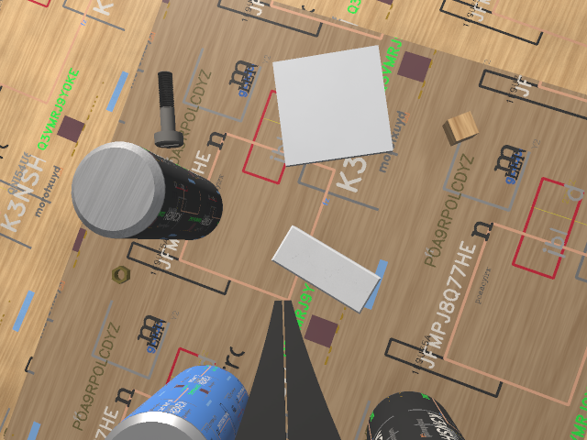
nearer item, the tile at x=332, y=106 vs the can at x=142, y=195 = The can.
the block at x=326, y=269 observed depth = 13.0in.
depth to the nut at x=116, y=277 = 14.9in.
